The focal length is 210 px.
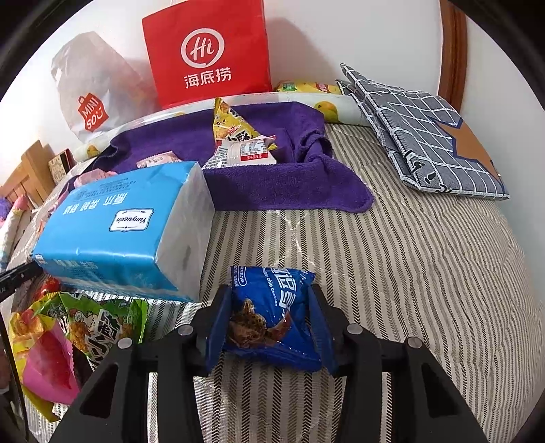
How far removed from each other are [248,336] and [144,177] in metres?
0.119

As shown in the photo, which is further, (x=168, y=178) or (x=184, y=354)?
(x=168, y=178)

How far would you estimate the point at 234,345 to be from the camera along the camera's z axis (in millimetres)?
97

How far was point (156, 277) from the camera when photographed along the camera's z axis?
94 mm

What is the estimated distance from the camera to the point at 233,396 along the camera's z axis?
0.087m

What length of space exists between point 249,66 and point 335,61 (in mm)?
223

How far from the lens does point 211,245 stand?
157mm

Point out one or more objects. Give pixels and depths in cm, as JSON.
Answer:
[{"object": "purple towel", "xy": [273, 191], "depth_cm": 16.5}, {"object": "yellow snack bag", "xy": [232, 126], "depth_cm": 21.1}, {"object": "blue tissue pack", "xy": [126, 232], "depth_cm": 9.0}, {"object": "grey checked cushion", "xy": [426, 136], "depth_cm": 21.8}, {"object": "blue cookie packet", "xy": [262, 320], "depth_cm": 10.2}]

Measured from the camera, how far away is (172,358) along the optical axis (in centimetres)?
5.9

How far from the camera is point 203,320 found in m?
0.083

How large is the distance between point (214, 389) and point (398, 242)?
0.542 ft

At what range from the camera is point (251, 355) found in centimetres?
9.5

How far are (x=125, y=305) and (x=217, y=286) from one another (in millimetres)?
64

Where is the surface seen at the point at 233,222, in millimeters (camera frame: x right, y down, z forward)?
(-29, -12, 172)

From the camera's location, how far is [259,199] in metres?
0.171

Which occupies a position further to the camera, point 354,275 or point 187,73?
point 187,73

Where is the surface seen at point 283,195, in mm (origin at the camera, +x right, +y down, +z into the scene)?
(11, -33, 168)

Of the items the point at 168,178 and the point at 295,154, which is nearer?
the point at 168,178
